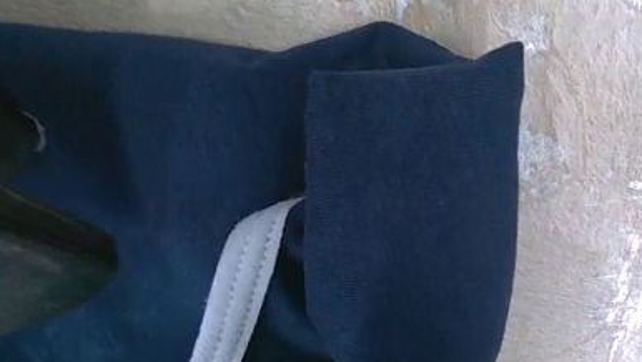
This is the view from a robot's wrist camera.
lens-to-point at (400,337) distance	11 centimetres
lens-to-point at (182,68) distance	13 centimetres
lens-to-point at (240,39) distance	14 centimetres
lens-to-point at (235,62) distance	13 centimetres
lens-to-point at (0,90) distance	14 centimetres
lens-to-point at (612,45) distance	13 centimetres
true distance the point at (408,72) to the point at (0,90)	7 centimetres
